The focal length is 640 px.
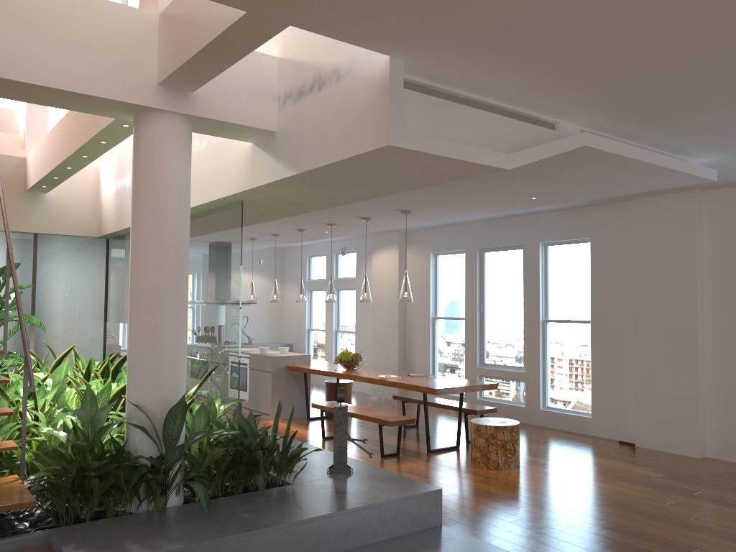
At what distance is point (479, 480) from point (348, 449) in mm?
1631

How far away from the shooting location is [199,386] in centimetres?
469

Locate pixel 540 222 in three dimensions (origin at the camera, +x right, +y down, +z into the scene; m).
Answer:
(2.21, -0.69, 8.19)

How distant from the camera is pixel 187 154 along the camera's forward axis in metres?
3.70

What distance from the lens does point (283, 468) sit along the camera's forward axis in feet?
12.9

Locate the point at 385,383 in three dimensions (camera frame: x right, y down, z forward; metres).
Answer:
(0.19, 1.15, 6.82)

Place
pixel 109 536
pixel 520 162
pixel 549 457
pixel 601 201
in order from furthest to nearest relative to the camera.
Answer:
1. pixel 601 201
2. pixel 549 457
3. pixel 520 162
4. pixel 109 536

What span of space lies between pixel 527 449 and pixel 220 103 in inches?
190

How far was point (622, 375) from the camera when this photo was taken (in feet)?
23.6

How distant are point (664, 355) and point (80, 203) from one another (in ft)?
21.8

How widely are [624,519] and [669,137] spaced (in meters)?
2.73

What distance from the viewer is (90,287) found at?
24.4 ft

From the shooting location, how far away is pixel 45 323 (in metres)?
7.14

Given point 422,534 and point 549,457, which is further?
point 549,457

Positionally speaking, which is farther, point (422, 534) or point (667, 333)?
point (667, 333)

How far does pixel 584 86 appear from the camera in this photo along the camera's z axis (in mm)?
3523

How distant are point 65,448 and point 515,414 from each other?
6.11 metres

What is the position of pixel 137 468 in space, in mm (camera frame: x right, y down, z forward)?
(-1219, 1017, 3372)

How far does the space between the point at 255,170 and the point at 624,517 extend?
3.55 metres

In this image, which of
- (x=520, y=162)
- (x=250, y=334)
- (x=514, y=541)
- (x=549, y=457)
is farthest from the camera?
(x=250, y=334)

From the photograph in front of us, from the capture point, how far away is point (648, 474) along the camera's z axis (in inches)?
226

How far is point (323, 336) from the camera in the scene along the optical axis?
12282mm

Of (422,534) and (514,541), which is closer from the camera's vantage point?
(422,534)
